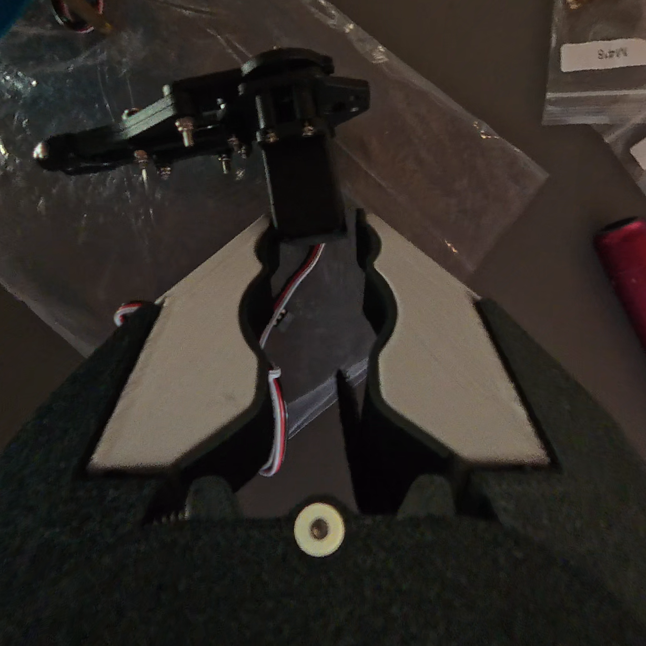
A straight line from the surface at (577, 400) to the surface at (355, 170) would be 12 centimetres long.
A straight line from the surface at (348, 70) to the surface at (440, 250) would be 8 centimetres long.
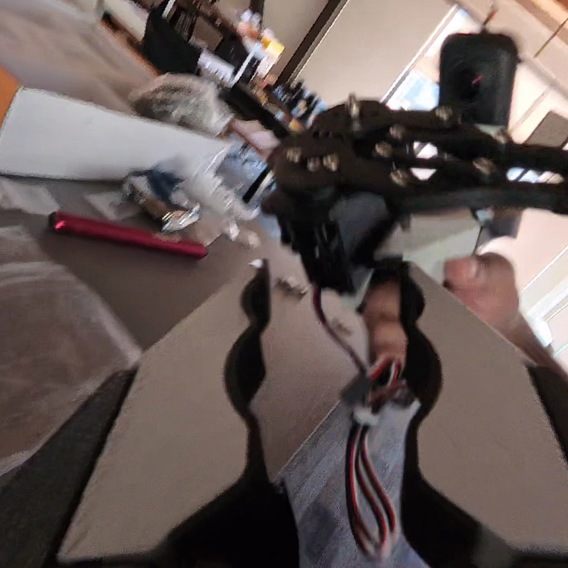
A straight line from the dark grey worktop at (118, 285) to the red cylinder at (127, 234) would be 7 centimetres long.
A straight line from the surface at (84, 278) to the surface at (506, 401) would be 40 centimetres long.
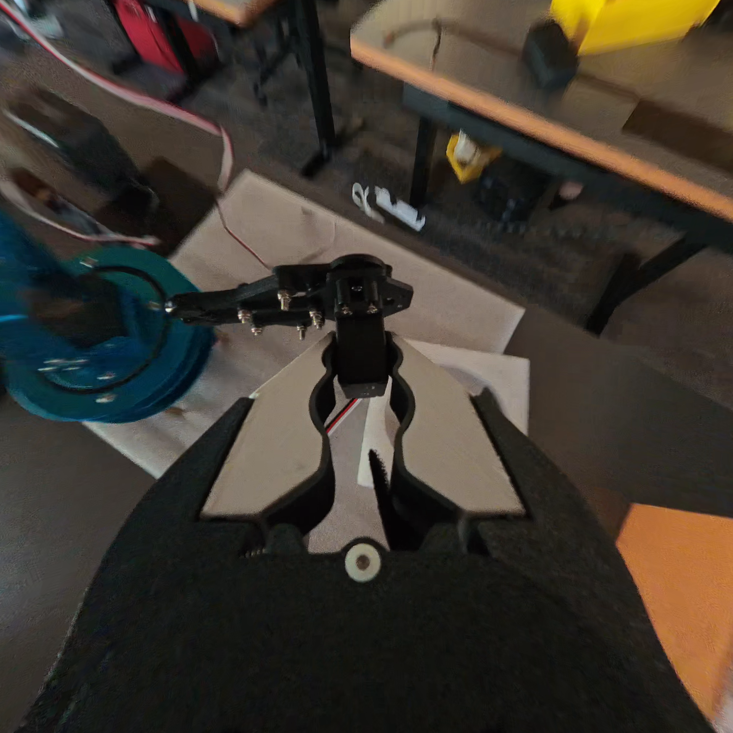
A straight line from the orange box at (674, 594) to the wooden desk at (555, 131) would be 87 centimetres long.
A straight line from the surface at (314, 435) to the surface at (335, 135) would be 210 centimetres long.
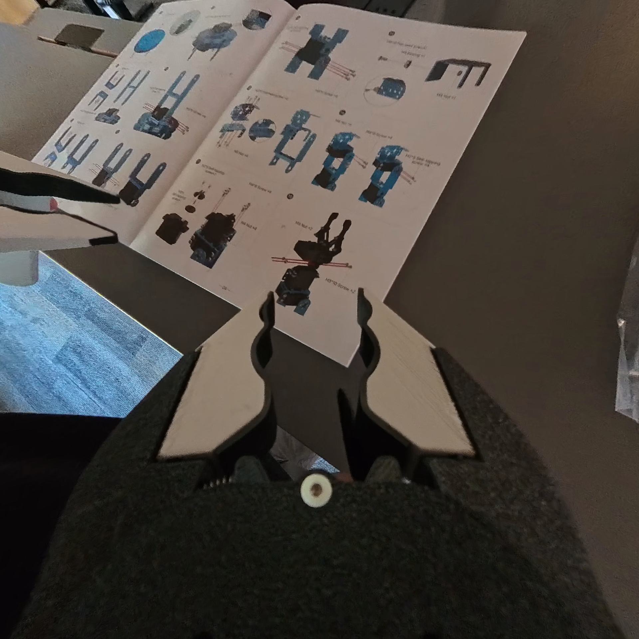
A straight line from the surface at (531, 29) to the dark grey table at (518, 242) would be 18 centimetres long.
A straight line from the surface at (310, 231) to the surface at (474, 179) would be 12 centimetres long.
